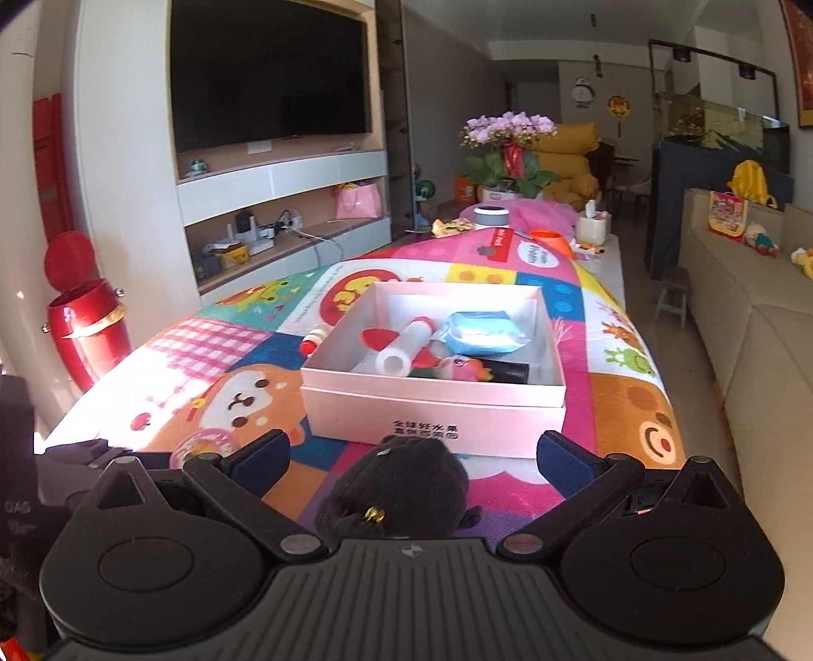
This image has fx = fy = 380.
Treated as a south-up map, would the black plush toy lie to the south of the blue packet at (470, 333)?
=> no
If the photo is rotated 90 degrees clockwise, which ends up farther left: the black plush toy or the blue packet at (470, 333)?
=> the black plush toy
If you moved straight from the lens to each object at the same pace, which trip, to the blue packet at (470, 333) or the black plush toy, would be slower?
=> the blue packet
